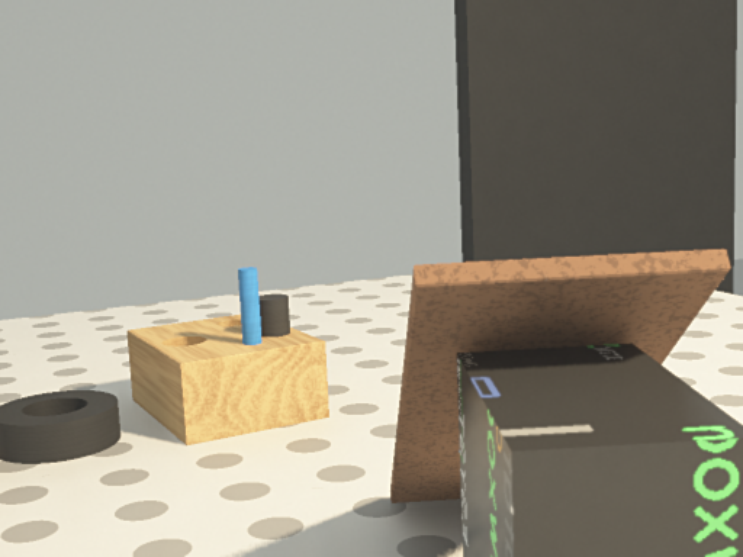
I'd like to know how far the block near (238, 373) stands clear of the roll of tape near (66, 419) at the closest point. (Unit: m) 0.022 m.
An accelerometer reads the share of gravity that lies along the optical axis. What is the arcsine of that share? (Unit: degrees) 9°.
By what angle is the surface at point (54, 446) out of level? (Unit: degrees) 90°.
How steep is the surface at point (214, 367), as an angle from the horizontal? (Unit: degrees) 89°.
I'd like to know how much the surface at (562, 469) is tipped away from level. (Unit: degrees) 90°.
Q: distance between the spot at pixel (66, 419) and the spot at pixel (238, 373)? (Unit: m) 0.085 m.
